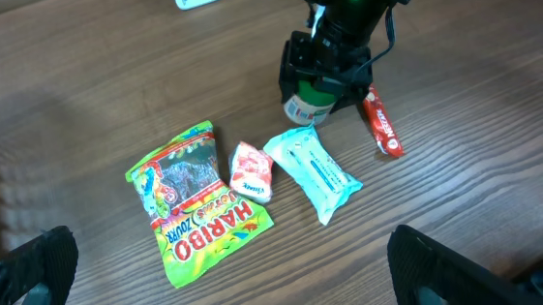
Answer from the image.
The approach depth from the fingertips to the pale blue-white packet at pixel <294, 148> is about 29 cm.
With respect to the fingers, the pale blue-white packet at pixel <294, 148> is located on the right.
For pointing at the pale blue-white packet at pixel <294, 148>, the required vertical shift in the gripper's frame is down.
